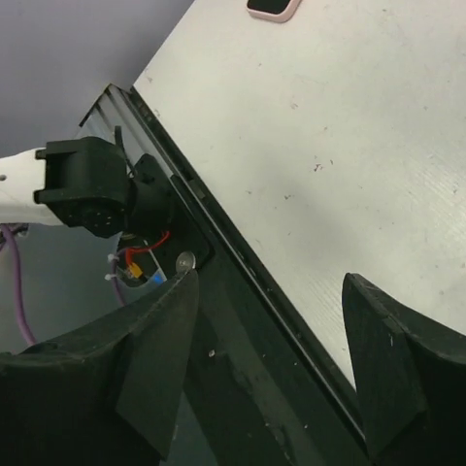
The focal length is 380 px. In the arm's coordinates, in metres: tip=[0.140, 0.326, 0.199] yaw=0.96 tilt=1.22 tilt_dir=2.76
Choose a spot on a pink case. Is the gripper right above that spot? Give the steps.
Pink case: at (278, 18)
Spot straight below the gripper: (402, 313)
Offset right in the image ≈ -0.110 m
Offset up in the image ≈ 0.345 m
Image right, in the arm's axes = (cos(yaw), sin(yaw)) = (cos(0.96), sin(0.96)) = (0.574, 0.819)
Image up, in the arm's axes = (-sin(yaw), cos(yaw)) = (-0.819, 0.574)
Move = offset right × image right + offset up × image up = -0.110 × (0.574, 0.819) + 0.345 × (-0.819, 0.574) = (-0.346, 0.108) m
New position = tip + move = (0.140, 0.326) + (-0.346, 0.108) = (-0.206, 0.434) m
Length of the move = √((-0.346)² + 0.108²) = 0.362 m
Lined up (within 0.02 m)? 0.362 ≥ 0.02, so no
